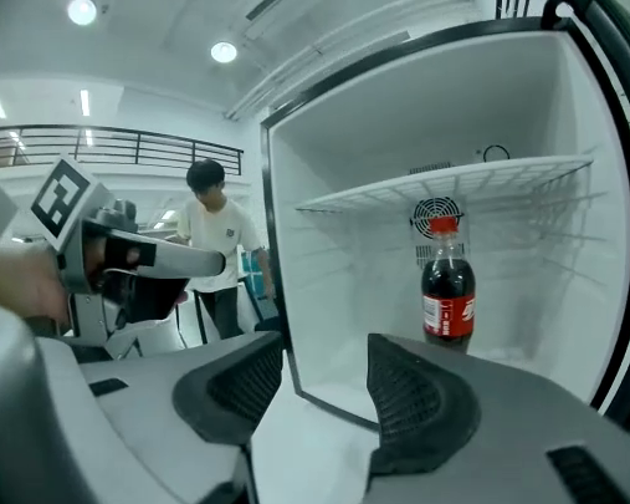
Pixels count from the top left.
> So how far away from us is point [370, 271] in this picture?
42.1 centimetres
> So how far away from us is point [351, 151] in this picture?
32.3 centimetres
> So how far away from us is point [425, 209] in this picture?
31.8 centimetres
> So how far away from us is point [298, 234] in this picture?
29.5 centimetres
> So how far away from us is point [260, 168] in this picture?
467.6 centimetres
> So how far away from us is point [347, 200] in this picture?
26.9 centimetres
